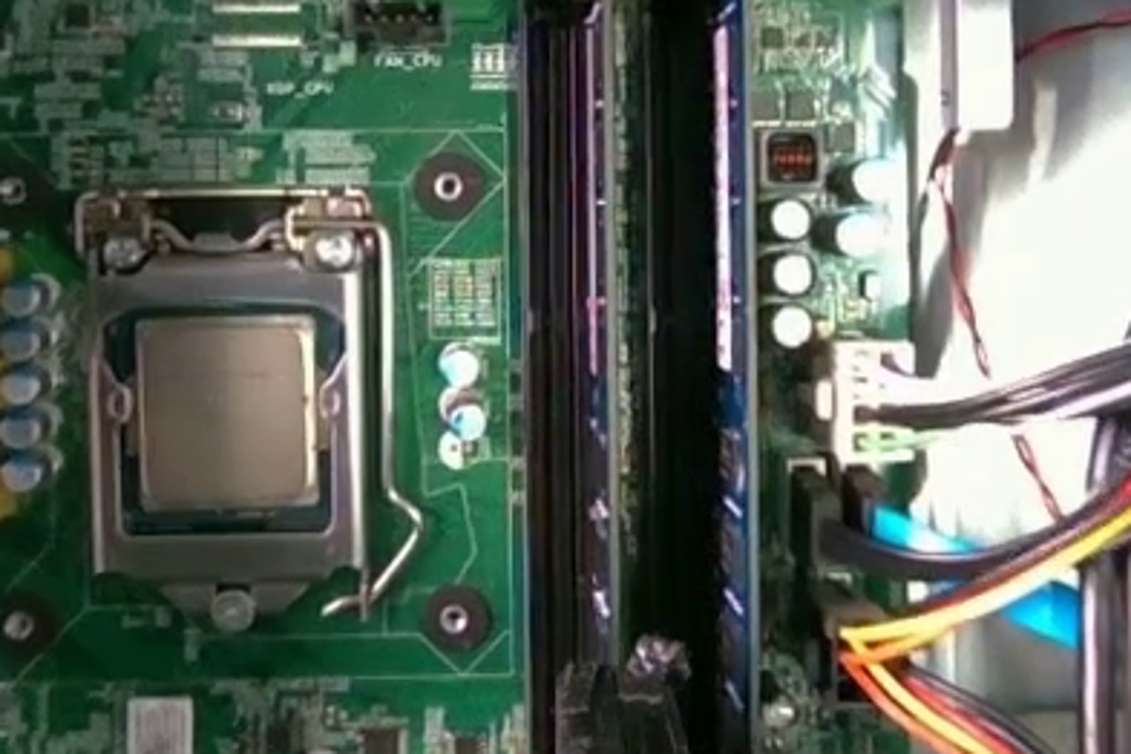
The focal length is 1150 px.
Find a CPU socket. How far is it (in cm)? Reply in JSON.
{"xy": [228, 415], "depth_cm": 19.2}
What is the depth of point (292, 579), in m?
0.194
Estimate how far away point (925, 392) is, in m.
0.169
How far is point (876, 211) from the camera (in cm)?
19.6
